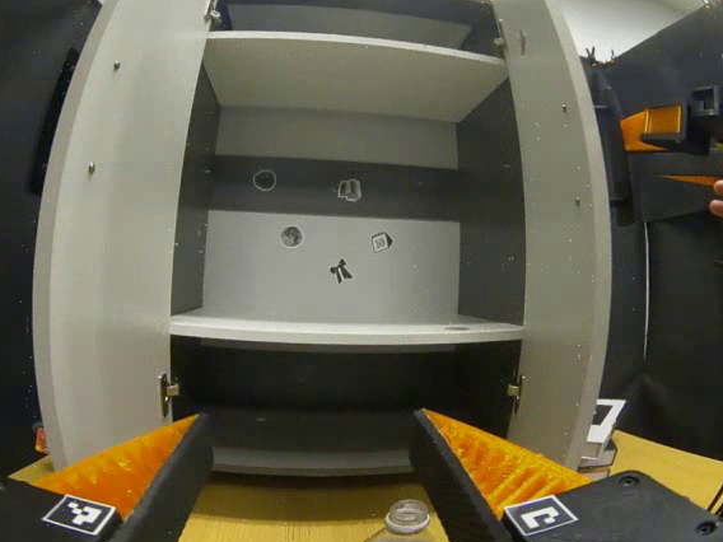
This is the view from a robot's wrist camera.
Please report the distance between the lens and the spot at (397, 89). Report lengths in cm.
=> 62.7
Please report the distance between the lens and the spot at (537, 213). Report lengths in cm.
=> 47.8
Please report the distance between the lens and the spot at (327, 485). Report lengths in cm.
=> 61.8
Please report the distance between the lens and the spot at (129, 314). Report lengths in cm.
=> 30.1
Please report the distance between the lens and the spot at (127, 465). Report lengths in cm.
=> 9.9
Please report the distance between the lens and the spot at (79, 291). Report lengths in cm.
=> 21.1
